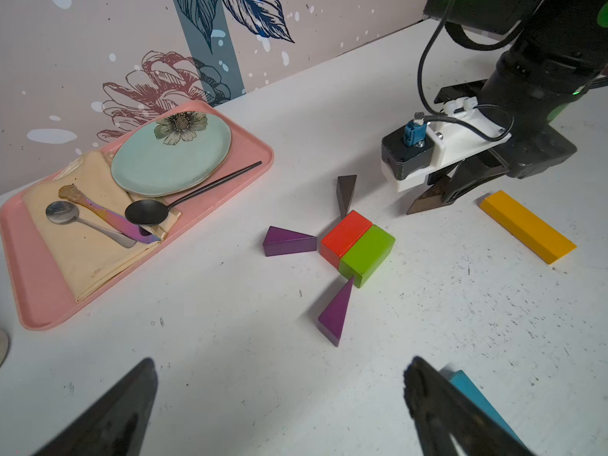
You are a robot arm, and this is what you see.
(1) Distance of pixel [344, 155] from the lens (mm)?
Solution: 418 millimeters.
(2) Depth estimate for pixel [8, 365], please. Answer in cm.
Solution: 24.9 centimeters.
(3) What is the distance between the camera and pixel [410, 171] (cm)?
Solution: 22.1 centimeters.
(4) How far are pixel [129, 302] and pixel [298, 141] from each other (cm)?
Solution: 33.6 centimeters.
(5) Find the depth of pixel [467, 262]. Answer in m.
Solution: 0.311 meters.
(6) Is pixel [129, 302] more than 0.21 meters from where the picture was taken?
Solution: Yep.
